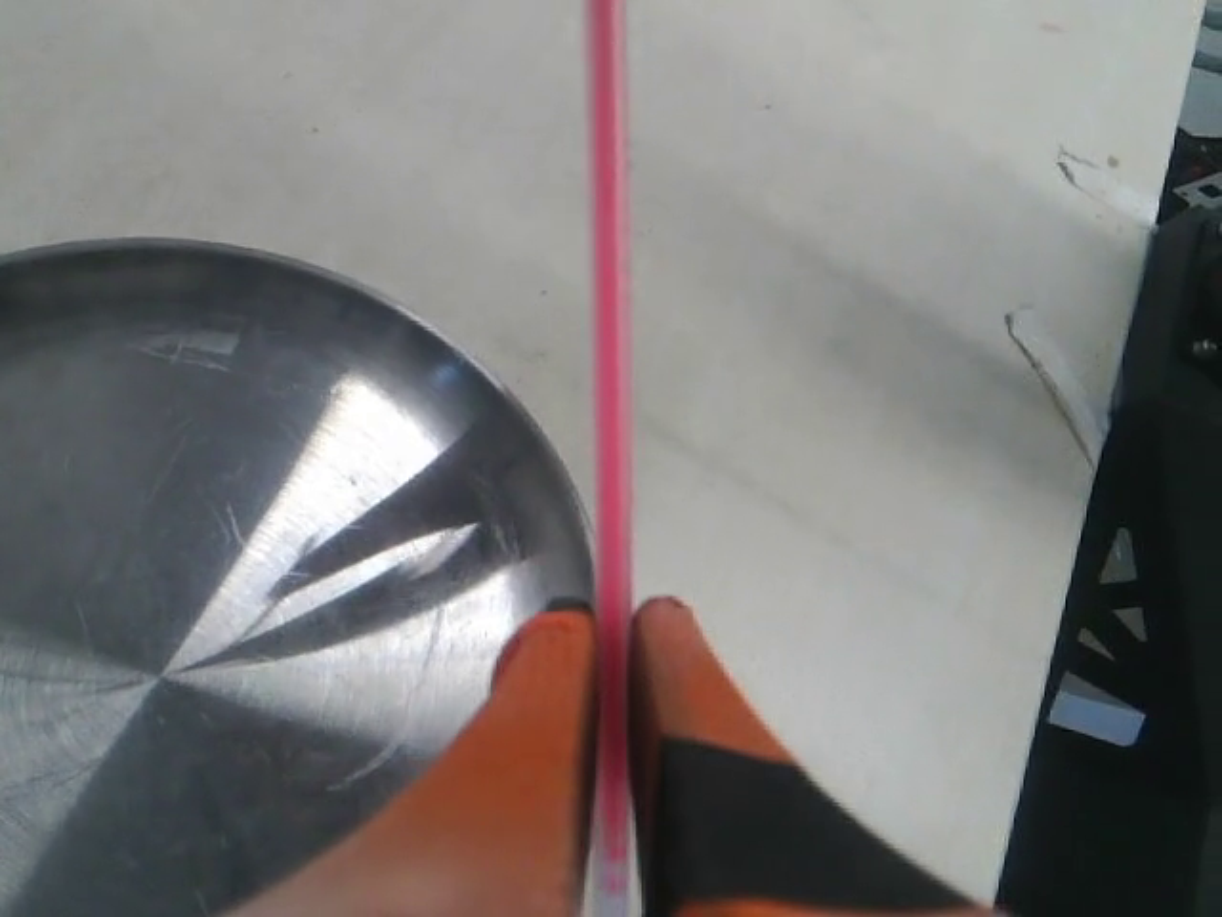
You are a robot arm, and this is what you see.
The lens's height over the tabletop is 298 mm.
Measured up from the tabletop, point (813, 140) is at 0 mm.
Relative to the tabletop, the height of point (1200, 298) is 29 mm.
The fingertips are 180 mm off the tabletop.
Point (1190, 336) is 28 mm above the tabletop.
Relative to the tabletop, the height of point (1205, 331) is 30 mm.
